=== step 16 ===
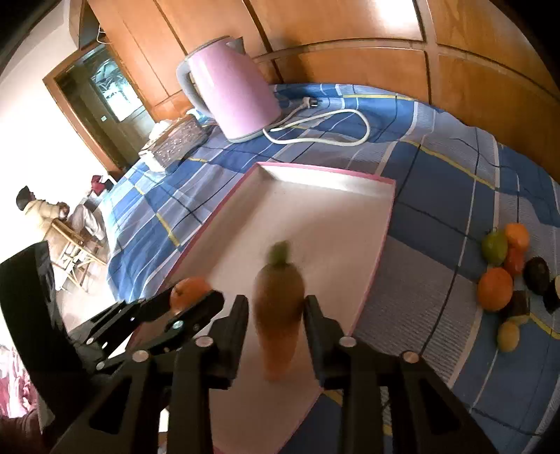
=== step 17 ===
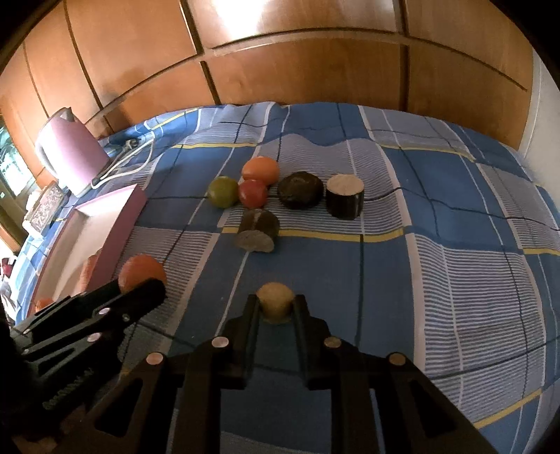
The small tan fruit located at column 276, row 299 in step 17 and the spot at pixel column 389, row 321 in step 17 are 8 centimetres apart.
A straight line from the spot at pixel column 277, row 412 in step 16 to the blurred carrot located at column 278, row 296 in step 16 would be 11 centimetres long.
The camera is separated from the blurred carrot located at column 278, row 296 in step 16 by 10 centimetres.
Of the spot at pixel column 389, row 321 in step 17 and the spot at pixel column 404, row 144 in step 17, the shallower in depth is the spot at pixel column 389, row 321 in step 17.
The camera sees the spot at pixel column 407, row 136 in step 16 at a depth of 25 centimetres.
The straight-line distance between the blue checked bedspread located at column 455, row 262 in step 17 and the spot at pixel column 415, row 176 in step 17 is 10 centimetres.
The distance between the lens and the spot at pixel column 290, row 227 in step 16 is 24 centimetres.
